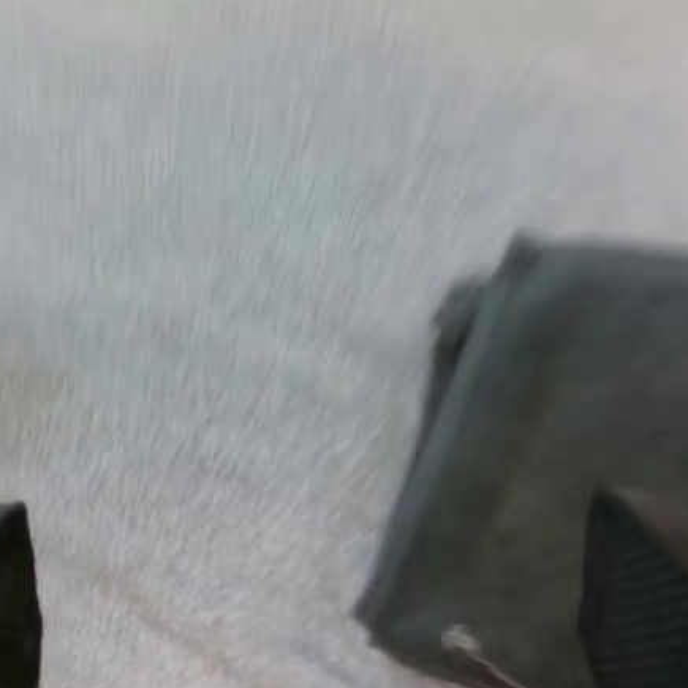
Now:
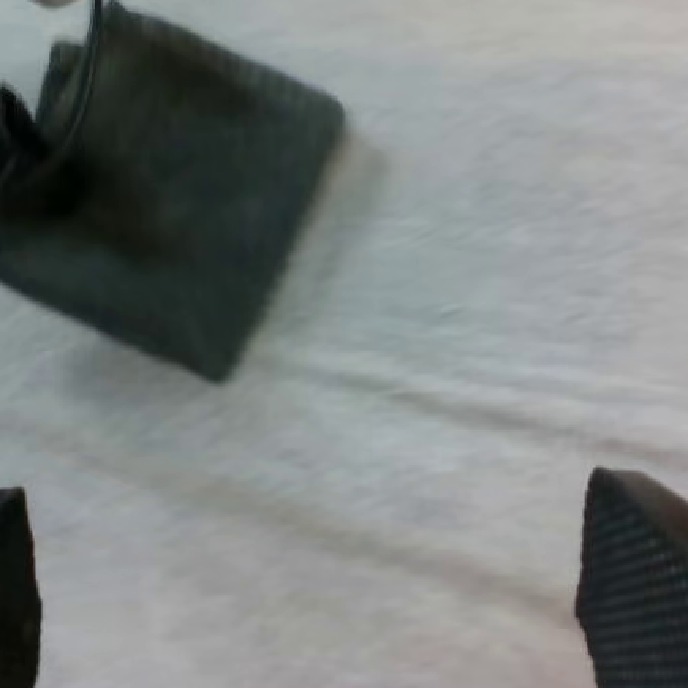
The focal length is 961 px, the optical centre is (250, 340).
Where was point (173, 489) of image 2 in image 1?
[248, 669]
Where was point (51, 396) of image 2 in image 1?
[104, 510]
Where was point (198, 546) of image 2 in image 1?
out of view
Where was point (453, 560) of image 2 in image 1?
out of view
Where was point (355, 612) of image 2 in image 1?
out of view
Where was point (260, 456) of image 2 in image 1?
[363, 648]
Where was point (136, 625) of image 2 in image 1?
out of view
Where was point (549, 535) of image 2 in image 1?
out of view
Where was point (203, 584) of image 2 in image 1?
out of view
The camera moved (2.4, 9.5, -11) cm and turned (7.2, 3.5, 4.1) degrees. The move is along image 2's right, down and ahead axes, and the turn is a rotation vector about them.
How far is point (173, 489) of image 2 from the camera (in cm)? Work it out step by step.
In image 1: (248, 669)
Lens distortion: small
With the camera's turn undone = (248, 669) rotated by (-7.2, -3.5, -4.1) degrees = (217, 813)
Parallax in y = 813 − 489 = 324 px
Pixels from centre = 813 − 340 = 473 px
Depth = (focal length × move down − pixels from centre × move ahead) ÷ parallax = (961 × 9.5 − 473 × (-11)) ÷ 324 = (9129.5 − (-5203)) ÷ 324 = 14332.5 ÷ 324 = 44.2 cm
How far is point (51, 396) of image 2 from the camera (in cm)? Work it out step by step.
In image 1: (104, 510)
Lens distortion: small
With the camera's turn undone = (104, 510) rotated by (-7.2, -3.5, -4.1) degrees = (55, 653)
Parallax in y = 653 − 396 = 257 px
Pixels from centre = 653 − 340 = 313 px
Depth = (focal length × move down − pixels from centre × move ahead) ÷ parallax = (961 × 9.5 − 313 × (-11)) ÷ 257 = (9129.5 − (-3443)) ÷ 257 = 12572.5 ÷ 257 = 48.9 cm
